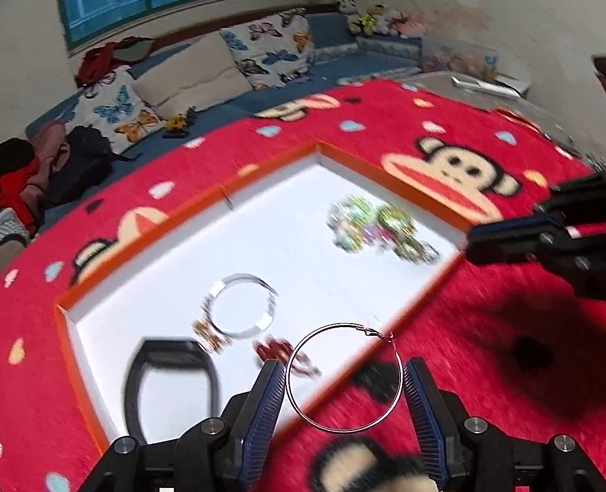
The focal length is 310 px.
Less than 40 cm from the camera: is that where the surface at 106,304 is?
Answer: Yes.
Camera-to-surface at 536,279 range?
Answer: About 21.0 cm.
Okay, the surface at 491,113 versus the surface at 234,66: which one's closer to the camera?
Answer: The surface at 491,113.
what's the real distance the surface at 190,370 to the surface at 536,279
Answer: About 28.1 cm.
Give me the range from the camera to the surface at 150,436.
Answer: About 15.3 cm.
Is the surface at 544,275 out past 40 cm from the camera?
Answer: No.
